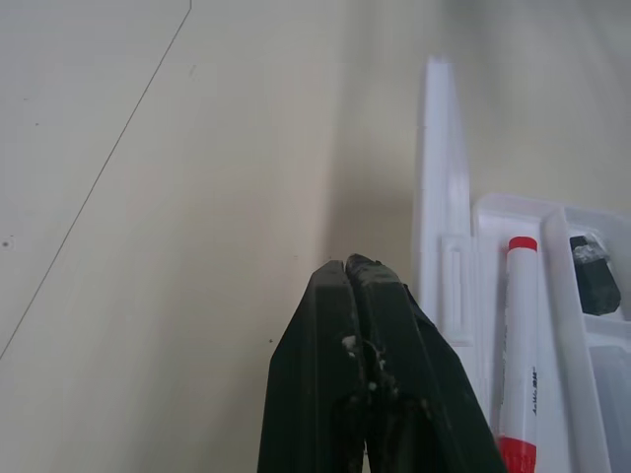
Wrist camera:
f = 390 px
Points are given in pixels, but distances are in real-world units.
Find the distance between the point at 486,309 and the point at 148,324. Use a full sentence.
The distance of the point at 486,309 from the point at 148,324 is about 16.1 cm.
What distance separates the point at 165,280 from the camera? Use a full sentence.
In this image, the depth of the point at 165,280 is roughly 19.2 cm.
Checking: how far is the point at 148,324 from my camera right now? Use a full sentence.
From where the picture was taken, the point at 148,324 is about 18.2 cm away.
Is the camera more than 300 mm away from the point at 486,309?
No.
